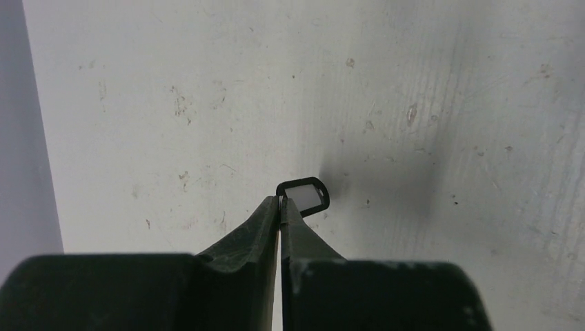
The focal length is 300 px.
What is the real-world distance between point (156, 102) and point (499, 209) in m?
0.28

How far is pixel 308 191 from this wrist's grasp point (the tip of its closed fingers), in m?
0.03

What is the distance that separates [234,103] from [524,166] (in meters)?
0.18

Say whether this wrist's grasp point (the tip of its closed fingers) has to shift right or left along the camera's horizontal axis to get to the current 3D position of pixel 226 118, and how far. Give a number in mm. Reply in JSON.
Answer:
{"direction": "left", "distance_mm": 45}

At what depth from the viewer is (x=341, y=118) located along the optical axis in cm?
17.8

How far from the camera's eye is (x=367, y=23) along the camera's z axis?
0.16 meters

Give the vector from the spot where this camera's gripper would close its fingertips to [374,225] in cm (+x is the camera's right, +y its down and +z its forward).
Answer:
(5.6, 1.7, 2.9)

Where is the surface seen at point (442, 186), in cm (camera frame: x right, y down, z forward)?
(7.8, 0.9, 15.3)

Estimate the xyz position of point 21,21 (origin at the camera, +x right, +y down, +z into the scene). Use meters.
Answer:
(-0.406, -0.222, 0.445)

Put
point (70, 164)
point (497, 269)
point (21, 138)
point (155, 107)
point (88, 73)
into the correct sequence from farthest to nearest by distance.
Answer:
point (21, 138)
point (70, 164)
point (88, 73)
point (155, 107)
point (497, 269)

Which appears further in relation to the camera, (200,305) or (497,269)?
(497,269)

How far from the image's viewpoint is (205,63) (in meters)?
0.23

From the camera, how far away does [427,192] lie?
158mm

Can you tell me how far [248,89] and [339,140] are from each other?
3.14 inches

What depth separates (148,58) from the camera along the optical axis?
0.28 m

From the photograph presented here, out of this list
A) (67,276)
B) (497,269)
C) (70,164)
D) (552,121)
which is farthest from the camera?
(70,164)

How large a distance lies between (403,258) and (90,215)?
436 millimetres

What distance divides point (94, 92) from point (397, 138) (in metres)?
0.35

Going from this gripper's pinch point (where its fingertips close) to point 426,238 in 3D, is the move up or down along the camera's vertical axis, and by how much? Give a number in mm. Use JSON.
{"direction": "down", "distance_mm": 21}

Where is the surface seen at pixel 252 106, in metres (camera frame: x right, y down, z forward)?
(-0.028, -0.045, 0.215)

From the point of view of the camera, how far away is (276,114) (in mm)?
204

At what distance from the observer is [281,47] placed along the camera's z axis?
0.19 metres

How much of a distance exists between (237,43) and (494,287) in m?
0.21

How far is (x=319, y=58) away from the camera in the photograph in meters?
0.18

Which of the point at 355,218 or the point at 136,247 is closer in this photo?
the point at 355,218

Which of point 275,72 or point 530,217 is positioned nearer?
point 530,217

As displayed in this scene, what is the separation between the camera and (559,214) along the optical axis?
0.13m
